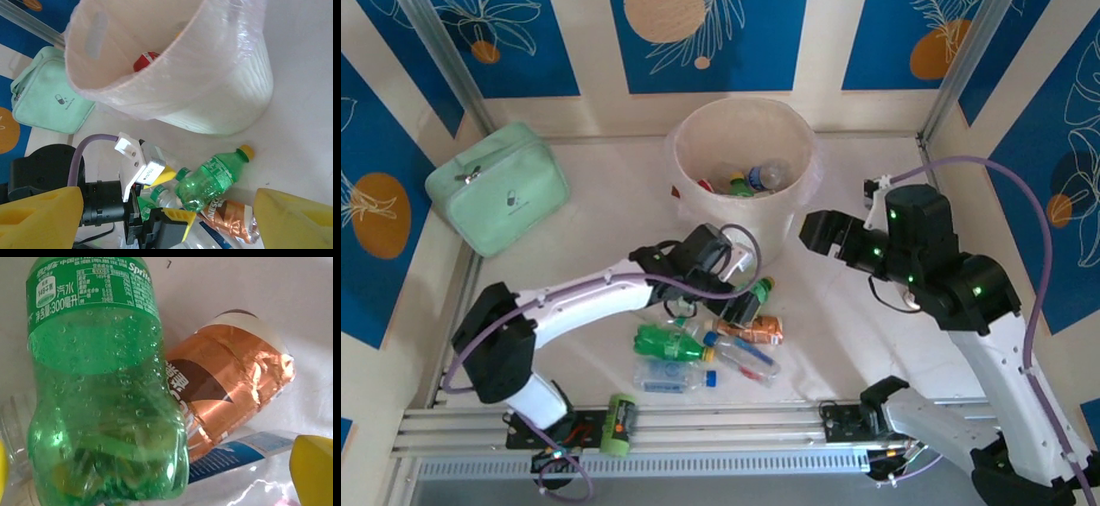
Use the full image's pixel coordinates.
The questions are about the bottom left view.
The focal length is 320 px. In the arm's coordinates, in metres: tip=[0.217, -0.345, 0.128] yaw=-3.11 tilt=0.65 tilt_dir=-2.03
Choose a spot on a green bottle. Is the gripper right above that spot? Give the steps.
Green bottle: pixel (98, 376)
Where the gripper would land: (136, 445)
Error right in the image ~ -0.009 m
Error up in the image ~ 0.023 m
Image right, in the arm's axes = (cos(yaw), sin(yaw)) = (cos(-3.11), sin(-3.11)) = (-1.000, -0.032)
Image up, in the arm's axes = (-sin(yaw), cos(yaw)) = (0.032, -1.000)
Move = error right * image right + error up * image up = -0.009 * (-1.000, -0.032) + 0.023 * (0.032, -1.000) = (0.010, -0.023) m
New position = tip + move = (0.217, -0.345) + (0.010, -0.023) = (0.227, -0.368) m
Distance to move = sqrt(0.010**2 + (-0.023)**2) = 0.025 m
Lined up (within 0.02 m)? 0.025 >= 0.02, so no
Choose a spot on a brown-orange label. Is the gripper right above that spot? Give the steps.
Brown-orange label: pixel (228, 379)
Where the gripper would land: (136, 445)
Error right in the image ~ 0.061 m
Error up in the image ~ 0.020 m
Image right, in the arm's axes = (cos(yaw), sin(yaw)) = (cos(-3.11), sin(-3.11)) = (-1.000, -0.032)
Image up, in the arm's axes = (-sin(yaw), cos(yaw)) = (0.032, -1.000)
Move = error right * image right + error up * image up = 0.061 * (-1.000, -0.032) + 0.020 * (0.032, -1.000) = (-0.060, -0.022) m
New position = tip + move = (0.217, -0.345) + (-0.060, -0.022) = (0.157, -0.367) m
Distance to move = sqrt((-0.060)**2 + (-0.022)**2) = 0.064 m
Lined up (within 0.02 m)? 0.064 >= 0.02, so no
